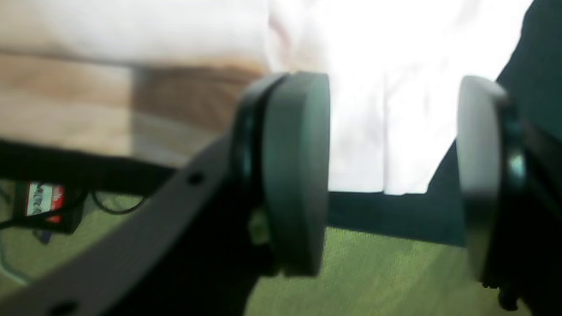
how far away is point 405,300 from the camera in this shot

The camera is 1170 mm from point 405,300.

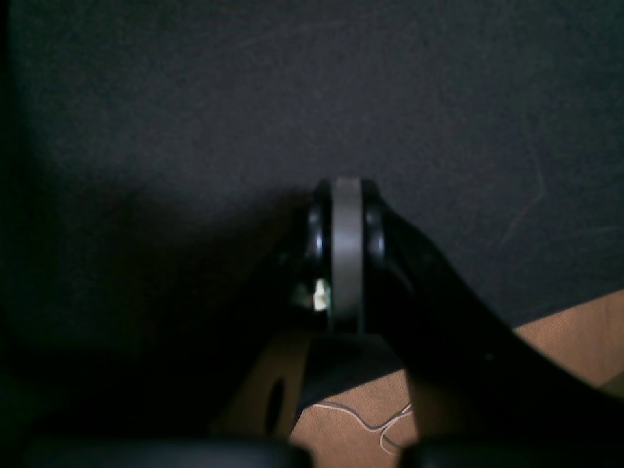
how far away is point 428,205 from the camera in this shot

The camera is 151 mm from point 428,205.

